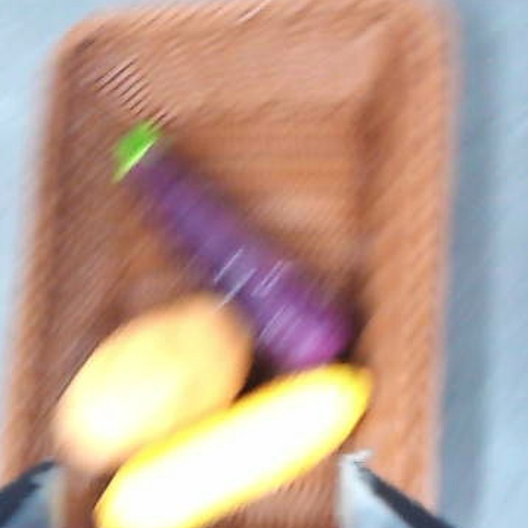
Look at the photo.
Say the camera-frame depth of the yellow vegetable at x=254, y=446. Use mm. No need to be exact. The yellow vegetable at x=254, y=446 sits about 289 mm away.
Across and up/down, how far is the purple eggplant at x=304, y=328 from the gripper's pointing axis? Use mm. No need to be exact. In the end effector's frame, pointing the fingers straight at the purple eggplant at x=304, y=328 calls for a shift of 41 mm right and 25 mm down.
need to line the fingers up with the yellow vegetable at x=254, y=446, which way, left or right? Right for the yellow vegetable at x=254, y=446.
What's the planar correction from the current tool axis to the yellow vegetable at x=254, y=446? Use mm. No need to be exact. To center the yellow vegetable at x=254, y=446 on the tool axis, the gripper moves 19 mm right and 72 mm down.
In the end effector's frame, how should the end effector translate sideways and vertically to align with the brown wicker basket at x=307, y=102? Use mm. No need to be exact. The gripper should go 50 mm right and 66 mm up.
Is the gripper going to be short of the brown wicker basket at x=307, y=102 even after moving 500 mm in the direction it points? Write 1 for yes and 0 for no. 0
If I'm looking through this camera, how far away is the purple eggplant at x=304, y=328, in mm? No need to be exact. Depth: 290 mm.
